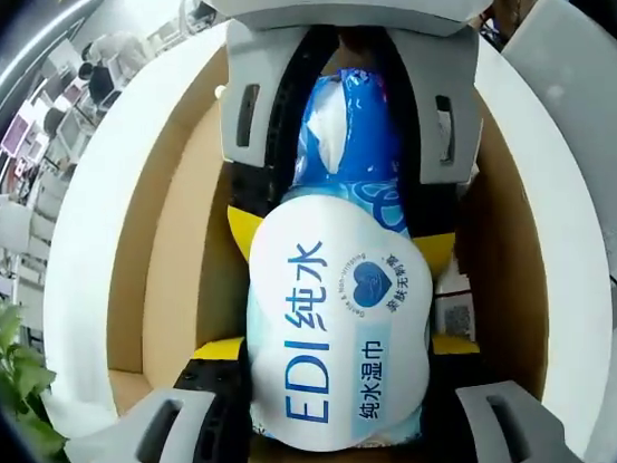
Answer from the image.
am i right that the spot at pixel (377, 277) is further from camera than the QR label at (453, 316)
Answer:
No.
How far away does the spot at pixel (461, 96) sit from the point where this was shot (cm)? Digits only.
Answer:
6
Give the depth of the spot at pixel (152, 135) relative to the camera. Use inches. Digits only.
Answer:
13
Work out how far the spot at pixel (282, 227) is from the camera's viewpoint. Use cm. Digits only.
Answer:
10
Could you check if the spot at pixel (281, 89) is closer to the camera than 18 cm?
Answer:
Yes.
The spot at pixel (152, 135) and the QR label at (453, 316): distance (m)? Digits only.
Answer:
0.48
